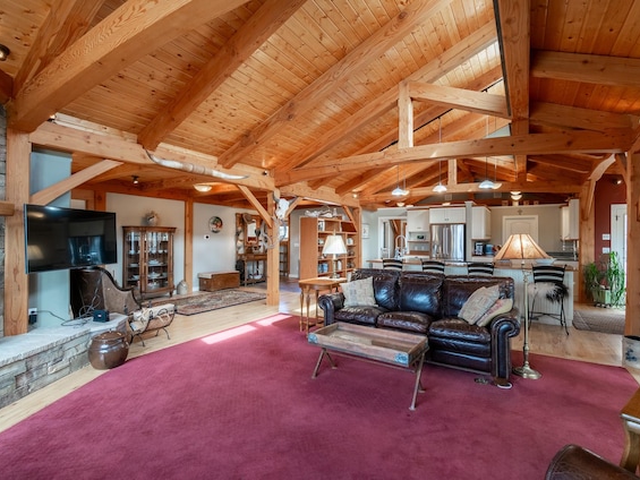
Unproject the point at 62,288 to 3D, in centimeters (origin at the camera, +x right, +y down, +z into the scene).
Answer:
(-299, 56, 380)

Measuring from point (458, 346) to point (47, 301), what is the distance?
4.51 meters

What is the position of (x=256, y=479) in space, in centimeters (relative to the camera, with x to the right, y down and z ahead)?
(-36, 136, 186)

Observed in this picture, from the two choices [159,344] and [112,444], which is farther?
[159,344]

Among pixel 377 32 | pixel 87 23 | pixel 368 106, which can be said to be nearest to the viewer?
pixel 87 23

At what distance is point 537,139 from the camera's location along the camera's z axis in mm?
4164

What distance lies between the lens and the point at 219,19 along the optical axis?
3.20m

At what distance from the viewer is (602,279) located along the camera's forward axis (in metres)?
6.81

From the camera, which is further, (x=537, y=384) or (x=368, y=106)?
(x=368, y=106)

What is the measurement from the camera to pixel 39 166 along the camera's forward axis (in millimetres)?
3632

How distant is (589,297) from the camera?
702 cm

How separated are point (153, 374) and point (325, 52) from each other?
13.6ft

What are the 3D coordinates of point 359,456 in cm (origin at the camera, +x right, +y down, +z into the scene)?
(25, 137, 206)

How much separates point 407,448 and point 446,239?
7.43 m

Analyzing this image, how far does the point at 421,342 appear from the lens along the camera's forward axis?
9.60 feet

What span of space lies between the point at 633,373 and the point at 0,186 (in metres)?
6.60

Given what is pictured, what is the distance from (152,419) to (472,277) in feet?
12.0

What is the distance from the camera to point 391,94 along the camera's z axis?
494 centimetres

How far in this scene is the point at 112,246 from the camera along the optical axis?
420cm

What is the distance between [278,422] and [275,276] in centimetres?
432

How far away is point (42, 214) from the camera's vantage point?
10.9 feet

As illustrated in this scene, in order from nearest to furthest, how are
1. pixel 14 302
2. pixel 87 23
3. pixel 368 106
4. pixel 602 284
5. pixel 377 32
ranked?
1. pixel 87 23
2. pixel 14 302
3. pixel 377 32
4. pixel 368 106
5. pixel 602 284
